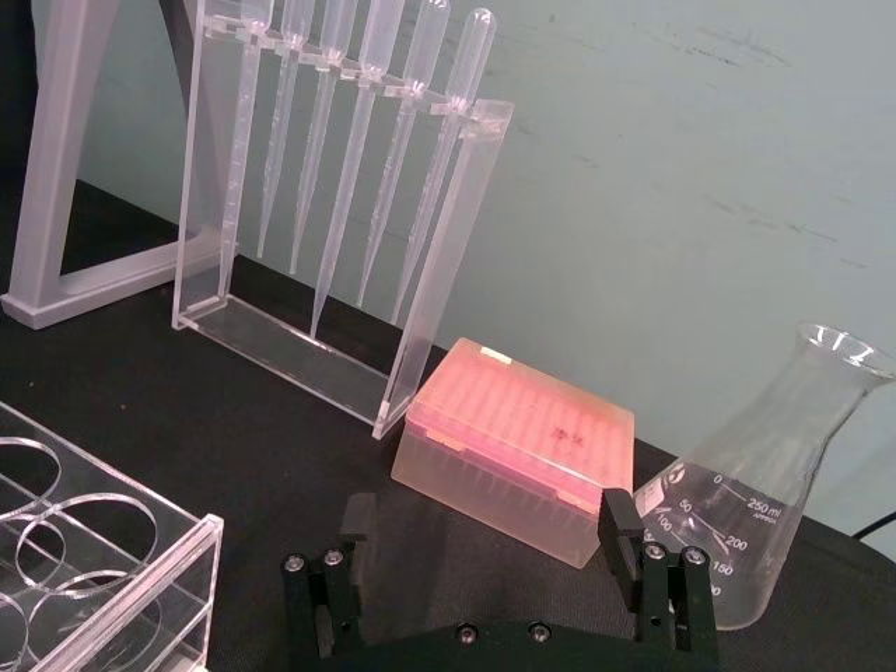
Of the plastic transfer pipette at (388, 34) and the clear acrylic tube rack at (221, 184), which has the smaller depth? plastic transfer pipette
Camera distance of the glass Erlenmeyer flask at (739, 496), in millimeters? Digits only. 261
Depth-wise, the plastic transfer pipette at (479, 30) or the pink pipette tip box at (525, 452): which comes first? plastic transfer pipette
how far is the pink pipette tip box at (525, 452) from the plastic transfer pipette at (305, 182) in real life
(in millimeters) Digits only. 184
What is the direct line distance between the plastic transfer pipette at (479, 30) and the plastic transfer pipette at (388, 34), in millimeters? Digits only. 46
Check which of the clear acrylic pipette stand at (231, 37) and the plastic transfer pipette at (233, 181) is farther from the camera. plastic transfer pipette
